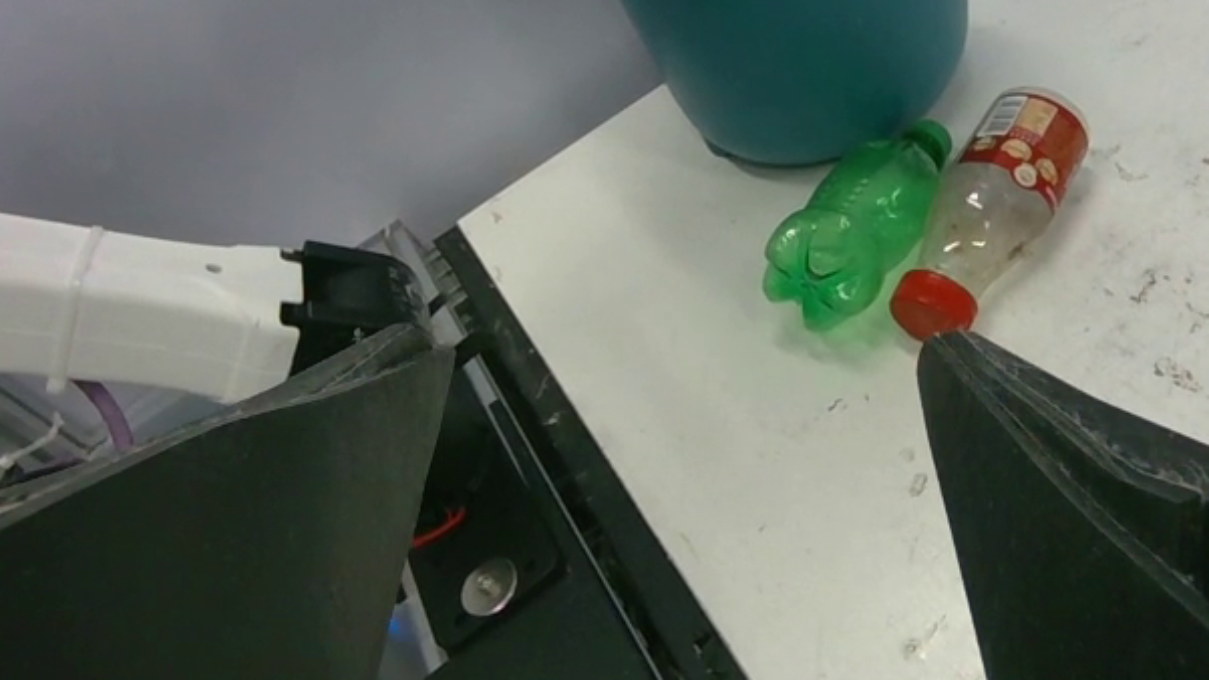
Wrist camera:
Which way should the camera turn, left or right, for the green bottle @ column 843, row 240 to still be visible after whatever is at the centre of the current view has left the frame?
right
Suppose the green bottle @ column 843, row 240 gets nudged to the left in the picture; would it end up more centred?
yes
